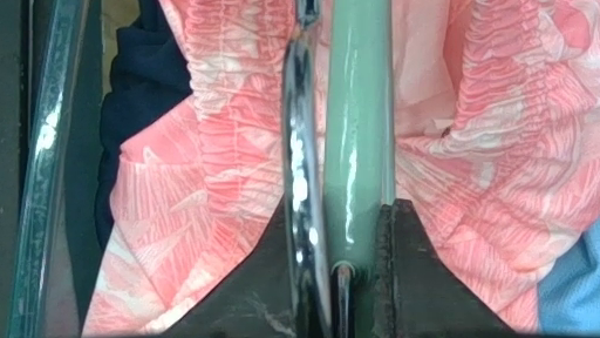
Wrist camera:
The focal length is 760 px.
From the camera's viewpoint, the farther of pixel <369, 203> and pixel <298, 255> is pixel <369, 203>.
Pixel <143, 38> lies at roughly 0.361m from the camera.
Between pixel <411, 58> and pixel <301, 289>, the one lying at greater depth is pixel <411, 58>.
The distance between the lens and pixel <414, 328> is 0.084m.
Seen from the camera, pixel <226, 56> lies at a depth of 0.238m.
